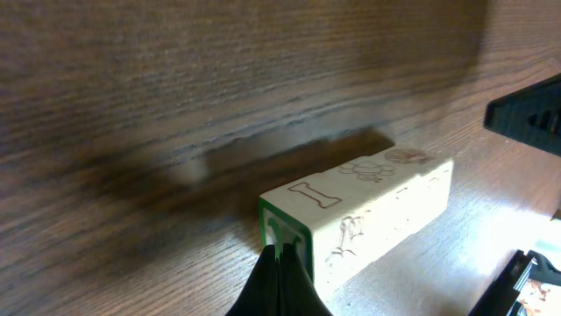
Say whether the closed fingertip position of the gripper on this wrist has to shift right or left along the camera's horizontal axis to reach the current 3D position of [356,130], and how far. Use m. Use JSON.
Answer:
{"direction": "right", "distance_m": 0.036}

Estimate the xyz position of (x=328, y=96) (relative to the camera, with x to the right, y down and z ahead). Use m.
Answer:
(0.019, -0.025, 0.116)

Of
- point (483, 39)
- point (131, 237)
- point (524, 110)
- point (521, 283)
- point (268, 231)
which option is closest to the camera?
point (131, 237)

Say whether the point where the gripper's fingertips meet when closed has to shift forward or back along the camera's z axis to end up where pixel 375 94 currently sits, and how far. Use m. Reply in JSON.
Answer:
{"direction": "forward", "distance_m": 0.039}

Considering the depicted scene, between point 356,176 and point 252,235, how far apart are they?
4.7 centimetres

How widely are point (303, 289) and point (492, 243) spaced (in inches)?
15.43

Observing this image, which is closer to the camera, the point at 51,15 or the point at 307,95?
the point at 51,15

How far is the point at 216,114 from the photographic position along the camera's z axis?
0.09 metres

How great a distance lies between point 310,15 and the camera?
0.332 ft

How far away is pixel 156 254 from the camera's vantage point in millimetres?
87

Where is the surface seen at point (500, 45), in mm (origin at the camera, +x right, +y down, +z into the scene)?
(168, -87, 215)

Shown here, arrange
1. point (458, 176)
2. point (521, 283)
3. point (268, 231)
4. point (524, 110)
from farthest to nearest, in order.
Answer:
point (521, 283) → point (458, 176) → point (524, 110) → point (268, 231)

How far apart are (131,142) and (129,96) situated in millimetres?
12

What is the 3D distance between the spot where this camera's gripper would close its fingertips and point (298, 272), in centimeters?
2.3

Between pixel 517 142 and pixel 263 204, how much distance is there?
338 millimetres

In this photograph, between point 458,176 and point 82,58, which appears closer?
point 82,58

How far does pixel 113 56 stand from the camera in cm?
6.9

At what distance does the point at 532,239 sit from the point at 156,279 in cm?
69.8

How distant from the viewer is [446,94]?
0.586 ft

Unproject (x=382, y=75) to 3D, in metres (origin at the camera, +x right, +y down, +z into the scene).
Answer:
(0.048, -0.040, 0.134)

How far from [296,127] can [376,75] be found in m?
0.05

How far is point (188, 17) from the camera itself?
0.08 metres

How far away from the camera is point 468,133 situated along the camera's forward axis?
216 mm

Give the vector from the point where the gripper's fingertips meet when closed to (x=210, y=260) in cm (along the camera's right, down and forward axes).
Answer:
(-2.4, 0.2, 0.4)

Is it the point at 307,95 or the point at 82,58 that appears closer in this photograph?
the point at 82,58

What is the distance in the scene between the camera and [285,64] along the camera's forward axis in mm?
100

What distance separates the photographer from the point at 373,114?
0.450 ft
